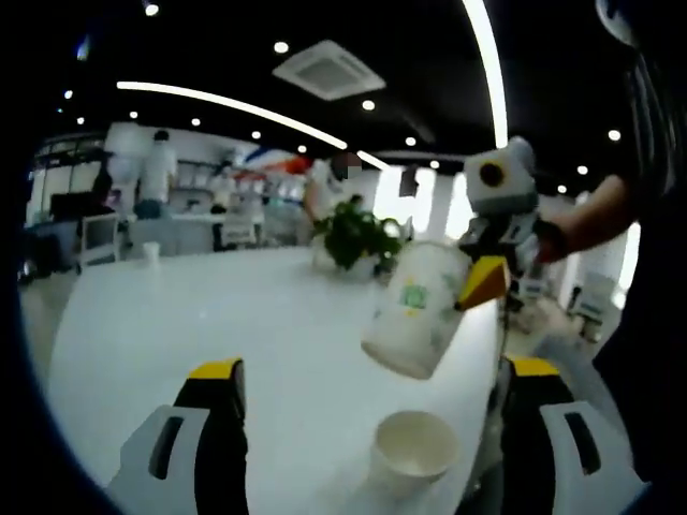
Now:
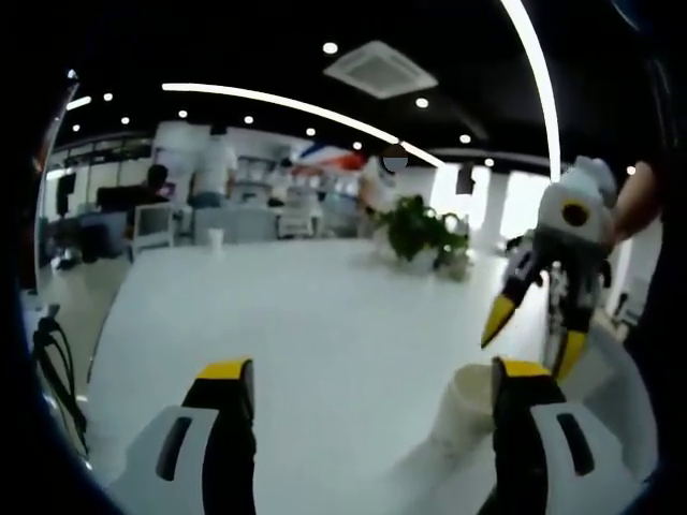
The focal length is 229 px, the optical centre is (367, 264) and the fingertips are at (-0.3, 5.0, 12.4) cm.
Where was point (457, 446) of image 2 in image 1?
[399, 490]
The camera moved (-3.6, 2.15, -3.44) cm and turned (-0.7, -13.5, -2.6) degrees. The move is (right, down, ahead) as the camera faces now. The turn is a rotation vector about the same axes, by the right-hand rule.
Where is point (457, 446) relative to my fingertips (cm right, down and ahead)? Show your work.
Match in image 1: (399, 490)
Lens distortion: too large to triangulate
Depth by eye ≈ 17.7 cm
Right of the camera ≈ 9.9 cm
Down from the camera ≈ 20.1 cm
From the fingertips = (right, down, depth) − fingertips = (9.9, 20.1, 17.7) − (-0.3, 5.0, 12.4) = (10.2, 15.1, 5.3) cm
Between the fingers? no
